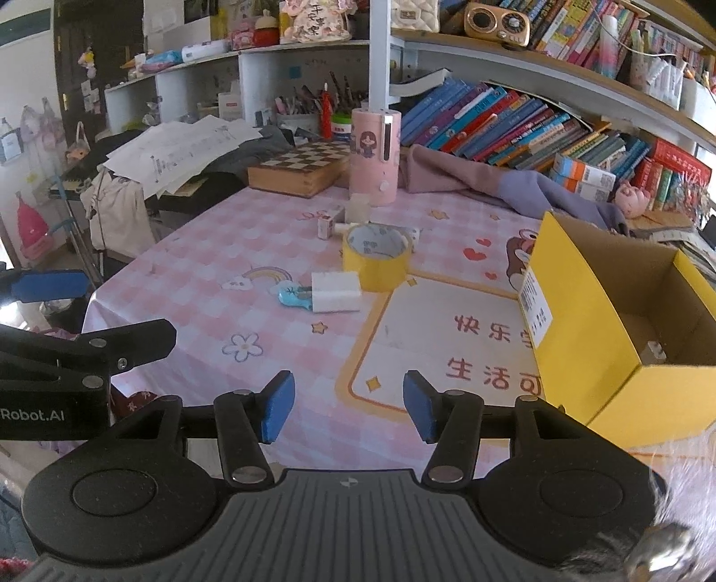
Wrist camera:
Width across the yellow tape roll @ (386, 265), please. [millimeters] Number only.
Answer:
76
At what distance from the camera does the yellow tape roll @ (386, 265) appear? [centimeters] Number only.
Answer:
36.6
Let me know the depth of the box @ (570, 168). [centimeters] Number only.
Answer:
55.8
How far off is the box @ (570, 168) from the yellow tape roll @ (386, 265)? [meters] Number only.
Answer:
0.535
